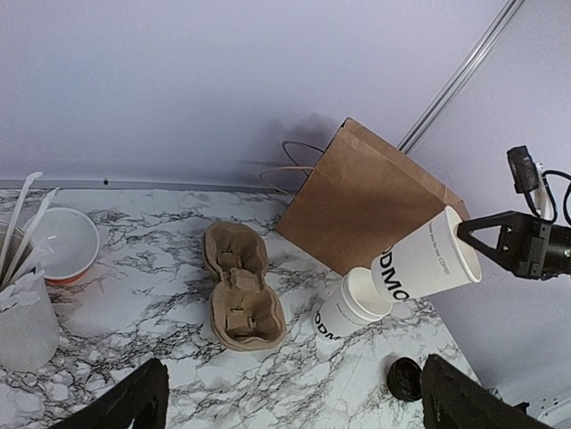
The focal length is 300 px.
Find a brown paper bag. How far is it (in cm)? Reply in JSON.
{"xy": [366, 197], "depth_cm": 52.6}
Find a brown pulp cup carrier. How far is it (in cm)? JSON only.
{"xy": [246, 313], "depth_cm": 44.2}
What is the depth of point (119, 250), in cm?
41.5
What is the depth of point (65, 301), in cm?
31.7
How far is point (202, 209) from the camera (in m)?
0.567
